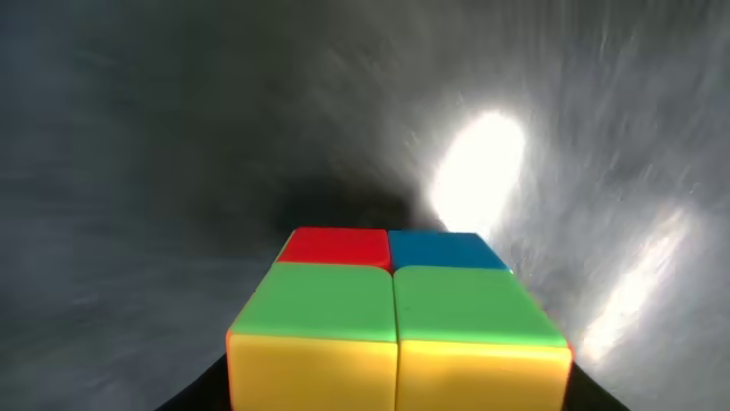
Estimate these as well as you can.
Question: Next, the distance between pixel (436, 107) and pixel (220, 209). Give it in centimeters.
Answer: That's roughly 9.2 cm.

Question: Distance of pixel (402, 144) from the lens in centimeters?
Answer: I'd estimate 14.3 cm.

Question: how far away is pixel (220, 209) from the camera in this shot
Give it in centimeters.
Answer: Around 14.7 cm.

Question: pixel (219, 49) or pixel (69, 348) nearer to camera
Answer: Pixel (219, 49) is nearer the lens.

